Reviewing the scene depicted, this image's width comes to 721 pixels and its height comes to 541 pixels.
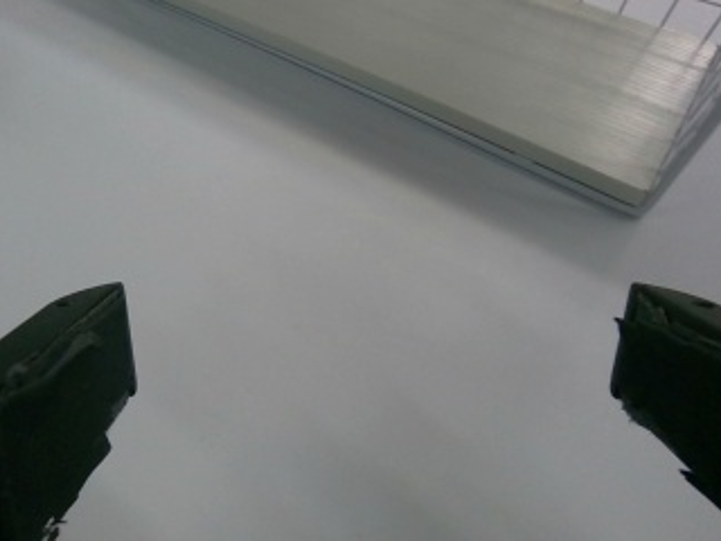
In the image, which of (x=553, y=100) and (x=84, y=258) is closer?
(x=84, y=258)

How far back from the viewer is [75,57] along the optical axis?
28.7 centimetres

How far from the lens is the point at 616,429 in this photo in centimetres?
17.8

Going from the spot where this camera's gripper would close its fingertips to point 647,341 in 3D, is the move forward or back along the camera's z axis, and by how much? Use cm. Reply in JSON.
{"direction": "back", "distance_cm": 3.1}

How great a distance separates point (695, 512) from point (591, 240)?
0.11 metres

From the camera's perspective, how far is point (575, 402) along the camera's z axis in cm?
18.2

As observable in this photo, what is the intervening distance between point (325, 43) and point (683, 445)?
0.874ft

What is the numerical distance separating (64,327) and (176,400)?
113 mm

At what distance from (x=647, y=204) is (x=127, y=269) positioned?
231 mm

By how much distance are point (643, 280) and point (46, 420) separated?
223mm

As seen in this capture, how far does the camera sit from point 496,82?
0.27 meters

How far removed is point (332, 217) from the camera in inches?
8.87

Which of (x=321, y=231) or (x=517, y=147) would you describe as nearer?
(x=321, y=231)

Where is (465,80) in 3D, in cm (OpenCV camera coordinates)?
(5.6, -10.3, 26.7)

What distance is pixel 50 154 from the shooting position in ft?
0.78

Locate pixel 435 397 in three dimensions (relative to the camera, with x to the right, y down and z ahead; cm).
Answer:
(2.7, 4.6, 18.0)

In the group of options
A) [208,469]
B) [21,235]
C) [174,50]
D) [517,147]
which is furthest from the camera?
[174,50]

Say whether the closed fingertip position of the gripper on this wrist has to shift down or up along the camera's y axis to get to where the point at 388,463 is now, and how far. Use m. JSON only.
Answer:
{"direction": "down", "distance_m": 0.058}

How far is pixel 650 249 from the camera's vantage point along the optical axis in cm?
22.5

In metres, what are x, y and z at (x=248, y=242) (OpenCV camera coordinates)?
(-0.050, -0.013, 0.215)

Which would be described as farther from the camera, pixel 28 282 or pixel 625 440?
pixel 28 282

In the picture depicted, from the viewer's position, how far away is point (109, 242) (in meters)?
0.21

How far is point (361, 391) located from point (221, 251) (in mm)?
86

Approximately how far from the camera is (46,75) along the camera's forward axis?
0.906ft

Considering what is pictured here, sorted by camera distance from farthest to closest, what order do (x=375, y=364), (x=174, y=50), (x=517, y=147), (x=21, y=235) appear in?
(x=174, y=50) → (x=517, y=147) → (x=21, y=235) → (x=375, y=364)

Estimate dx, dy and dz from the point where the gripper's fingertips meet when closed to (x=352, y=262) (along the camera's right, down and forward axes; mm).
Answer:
(-5, -10, 99)

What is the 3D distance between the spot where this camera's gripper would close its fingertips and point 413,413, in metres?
0.08
